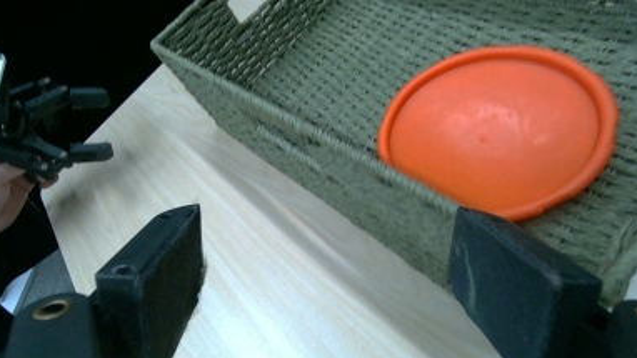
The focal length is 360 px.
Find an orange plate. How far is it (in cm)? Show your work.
Position in the image: (497, 132)
Edge pixels: (416, 76), (596, 174)
Apparent size = sqrt((596 - 416)^2 + (174 - 76)^2) = 205 px
Actual size: about 14.3 cm
Distance from the camera = focal length * actual size / apparent size = 360 * 14.3 / 205 = 25.1 cm
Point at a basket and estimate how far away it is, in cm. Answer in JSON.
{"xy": [294, 74], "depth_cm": 41.3}
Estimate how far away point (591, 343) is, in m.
0.063
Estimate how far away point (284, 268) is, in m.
0.302
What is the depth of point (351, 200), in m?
0.241
